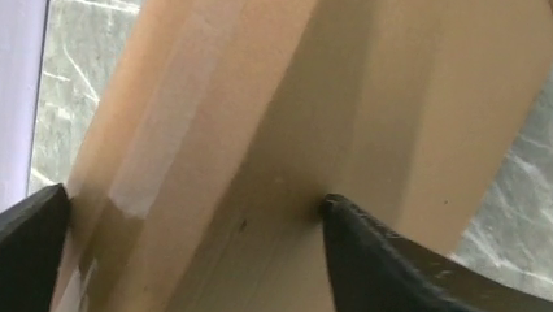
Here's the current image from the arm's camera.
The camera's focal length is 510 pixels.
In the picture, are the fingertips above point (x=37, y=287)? Yes.
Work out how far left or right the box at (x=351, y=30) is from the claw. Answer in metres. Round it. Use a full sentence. The lateral shift required before the jaws line up with the box at (x=351, y=30) is 0.04 m right.
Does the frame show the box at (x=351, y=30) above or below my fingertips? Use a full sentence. In the frame, the box at (x=351, y=30) is above the fingertips.
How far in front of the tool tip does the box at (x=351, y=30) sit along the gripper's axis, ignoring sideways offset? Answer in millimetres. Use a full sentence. Only counting the approach direction, the box at (x=351, y=30) is forward of the fingertip plane by 19 mm.
